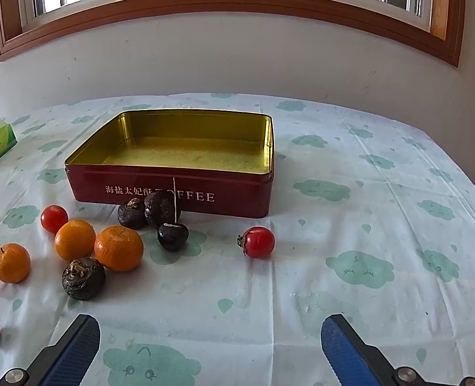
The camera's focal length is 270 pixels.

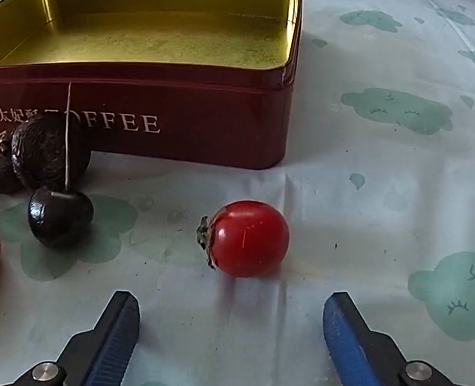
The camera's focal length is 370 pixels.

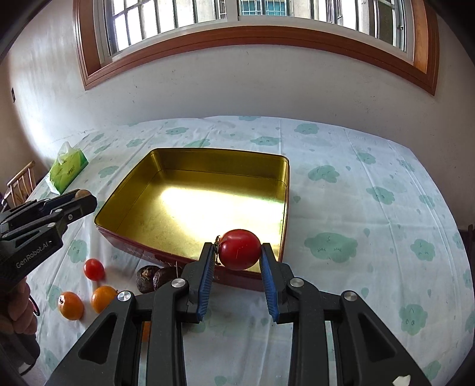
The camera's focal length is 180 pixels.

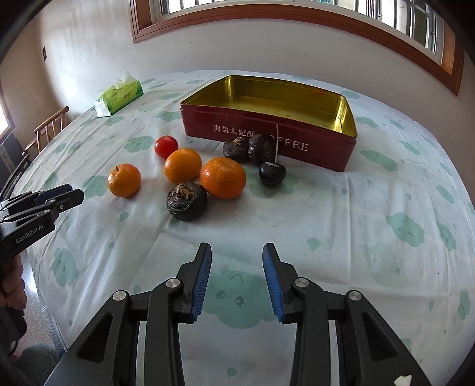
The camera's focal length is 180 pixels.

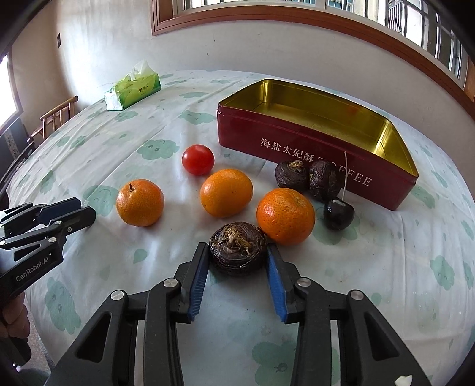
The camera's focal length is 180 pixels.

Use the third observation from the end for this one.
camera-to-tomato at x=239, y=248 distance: 4.2 inches.
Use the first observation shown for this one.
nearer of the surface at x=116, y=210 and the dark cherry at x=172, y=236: The dark cherry at x=172, y=236.
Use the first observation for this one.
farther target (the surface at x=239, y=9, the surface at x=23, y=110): The surface at x=23, y=110.
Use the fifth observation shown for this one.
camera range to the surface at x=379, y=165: 5.1 inches.
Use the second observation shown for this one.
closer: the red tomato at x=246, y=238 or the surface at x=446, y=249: The red tomato at x=246, y=238.
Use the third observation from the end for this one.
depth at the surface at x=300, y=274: 7.2 inches.
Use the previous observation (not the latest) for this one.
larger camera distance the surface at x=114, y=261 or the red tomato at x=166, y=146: The red tomato at x=166, y=146.
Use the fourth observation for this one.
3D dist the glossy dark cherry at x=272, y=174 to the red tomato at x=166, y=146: 5.2 inches.
